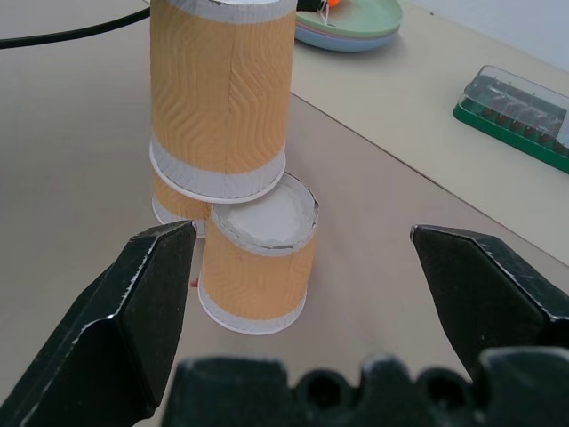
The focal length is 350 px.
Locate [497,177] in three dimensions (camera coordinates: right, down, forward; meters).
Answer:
(0.217, -0.033, 0.347)

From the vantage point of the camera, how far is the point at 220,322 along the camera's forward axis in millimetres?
206

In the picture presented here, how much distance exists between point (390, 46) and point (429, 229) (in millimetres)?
485

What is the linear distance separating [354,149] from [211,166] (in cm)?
20.9

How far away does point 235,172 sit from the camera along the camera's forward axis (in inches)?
6.57

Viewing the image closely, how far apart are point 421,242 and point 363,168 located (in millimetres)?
235

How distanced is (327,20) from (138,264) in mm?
512

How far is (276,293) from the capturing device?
190 mm

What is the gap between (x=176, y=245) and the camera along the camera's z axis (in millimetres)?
85

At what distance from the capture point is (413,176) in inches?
12.93

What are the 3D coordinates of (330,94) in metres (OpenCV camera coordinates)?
(0.057, -0.132, 0.399)

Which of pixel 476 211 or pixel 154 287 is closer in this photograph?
pixel 154 287

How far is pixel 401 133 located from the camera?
37.0 cm

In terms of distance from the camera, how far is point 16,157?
270 millimetres

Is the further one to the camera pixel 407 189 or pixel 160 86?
pixel 407 189

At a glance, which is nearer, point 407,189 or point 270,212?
point 270,212

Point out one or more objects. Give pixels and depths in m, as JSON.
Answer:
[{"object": "cups", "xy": [259, 268], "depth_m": 0.175}]

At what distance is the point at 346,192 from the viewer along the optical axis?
0.984 feet
